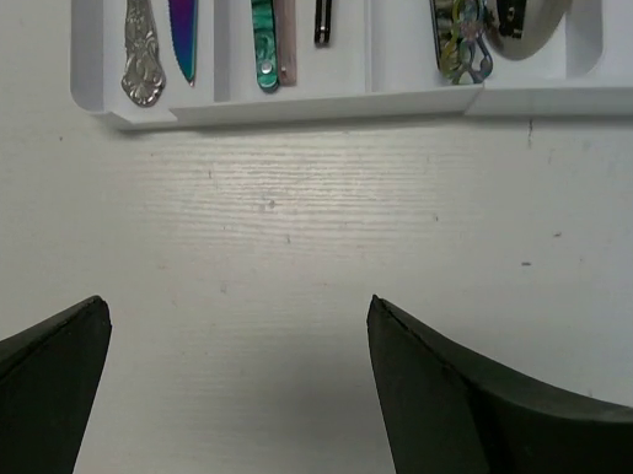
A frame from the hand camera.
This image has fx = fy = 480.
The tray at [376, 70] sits 178 mm from the gripper's fingertips.
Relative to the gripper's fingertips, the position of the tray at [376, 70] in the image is higher.
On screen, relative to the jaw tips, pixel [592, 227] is higher.
